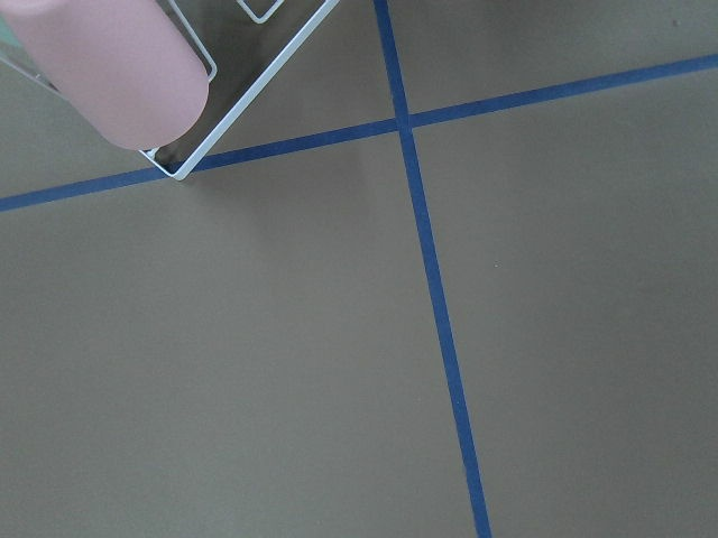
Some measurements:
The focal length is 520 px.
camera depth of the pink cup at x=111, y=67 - 26.6 cm
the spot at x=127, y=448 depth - 38.2 cm
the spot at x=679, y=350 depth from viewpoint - 36.7 cm
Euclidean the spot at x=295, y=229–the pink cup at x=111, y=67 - 15.8 cm
